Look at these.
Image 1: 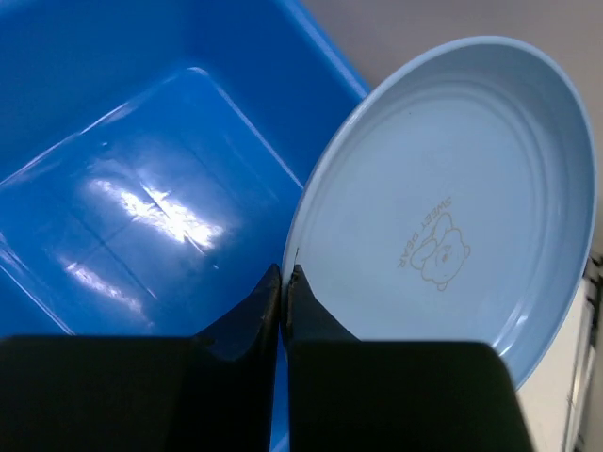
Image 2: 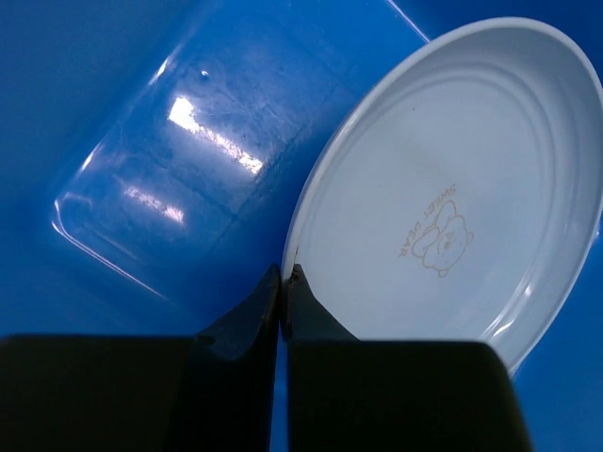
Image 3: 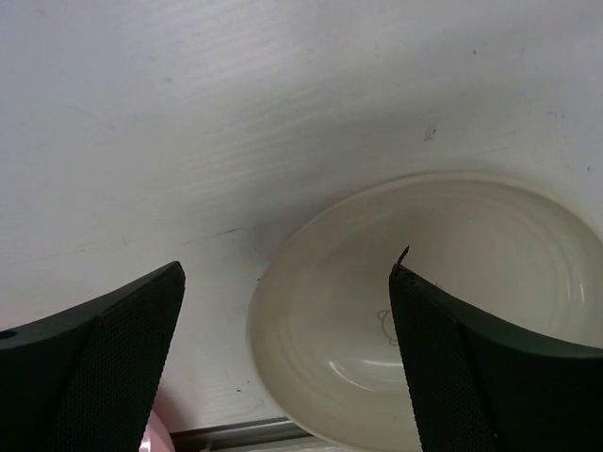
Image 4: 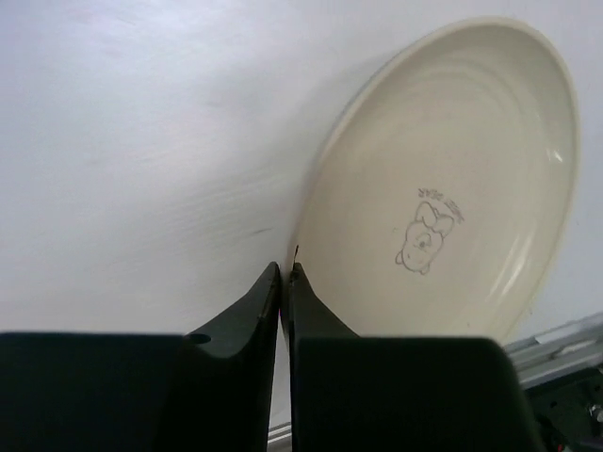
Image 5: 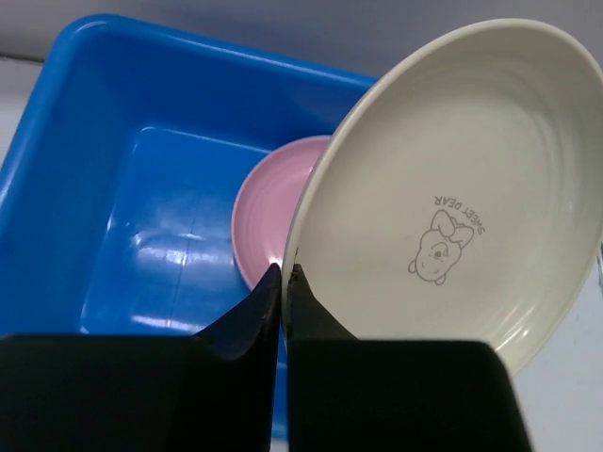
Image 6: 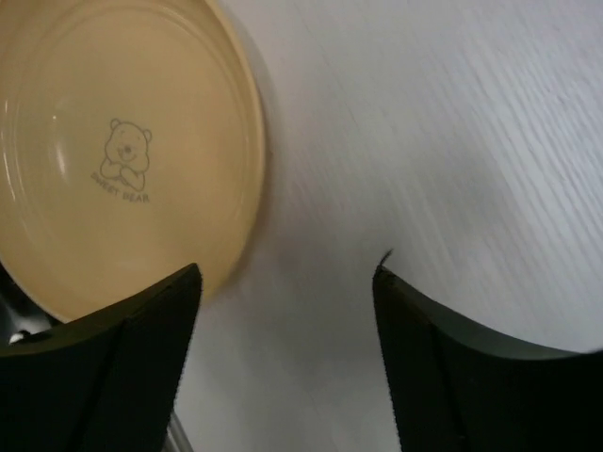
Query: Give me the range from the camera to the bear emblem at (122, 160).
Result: Along the camera's viewing axis, the bear emblem at (122, 160) is 0.210 m out.
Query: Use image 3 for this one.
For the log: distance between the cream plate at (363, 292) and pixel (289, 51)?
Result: The cream plate at (363, 292) and pixel (289, 51) sit about 0.134 m from each other.
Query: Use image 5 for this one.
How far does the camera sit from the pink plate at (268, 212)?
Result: Along the camera's viewing axis, the pink plate at (268, 212) is 0.389 m out.
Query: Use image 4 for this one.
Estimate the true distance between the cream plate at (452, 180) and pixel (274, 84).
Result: Straight-line distance, the cream plate at (452, 180) to pixel (274, 84): 0.107 m.
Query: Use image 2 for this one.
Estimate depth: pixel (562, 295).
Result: Relative to the camera, pixel (562, 295) sits at a depth of 0.209 m.
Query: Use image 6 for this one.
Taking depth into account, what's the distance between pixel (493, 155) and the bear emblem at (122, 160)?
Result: distance from pixel (493, 155) to the bear emblem at (122, 160) is roughly 0.190 m
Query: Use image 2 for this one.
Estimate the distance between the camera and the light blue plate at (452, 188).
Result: Looking through the camera, the light blue plate at (452, 188) is about 0.172 m away.
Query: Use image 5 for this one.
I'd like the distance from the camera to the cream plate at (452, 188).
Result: From where the picture was taken, the cream plate at (452, 188) is about 0.178 m away.
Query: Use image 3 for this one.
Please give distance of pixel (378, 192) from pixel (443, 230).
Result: Pixel (443, 230) lies at a distance from pixel (378, 192) of about 0.042 m.
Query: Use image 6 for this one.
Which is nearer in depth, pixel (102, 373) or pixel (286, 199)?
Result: The nearer to the camera, of pixel (102, 373) and pixel (286, 199), is pixel (102, 373).
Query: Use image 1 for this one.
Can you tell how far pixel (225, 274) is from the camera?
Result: Relative to the camera, pixel (225, 274) sits at a depth of 0.335 m.
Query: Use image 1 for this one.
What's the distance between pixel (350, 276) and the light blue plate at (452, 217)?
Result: The distance from pixel (350, 276) to the light blue plate at (452, 217) is 0.058 m.
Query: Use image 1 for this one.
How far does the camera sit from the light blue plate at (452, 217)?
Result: The photo places the light blue plate at (452, 217) at a depth of 0.176 m.
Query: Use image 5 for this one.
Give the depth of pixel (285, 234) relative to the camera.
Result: The camera depth at pixel (285, 234) is 0.386 m.
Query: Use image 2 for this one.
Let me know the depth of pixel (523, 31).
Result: The z-distance from the camera to pixel (523, 31) is 0.134 m.
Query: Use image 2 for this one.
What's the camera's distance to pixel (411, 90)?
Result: The camera depth at pixel (411, 90) is 0.141 m.
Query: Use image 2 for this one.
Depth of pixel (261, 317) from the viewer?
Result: The distance between the camera and pixel (261, 317) comes out to 0.090 m.
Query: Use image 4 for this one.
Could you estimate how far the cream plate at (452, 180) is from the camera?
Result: The camera sees the cream plate at (452, 180) at a depth of 0.187 m.
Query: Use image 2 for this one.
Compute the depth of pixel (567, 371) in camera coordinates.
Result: Pixel (567, 371) is at a depth of 0.249 m.
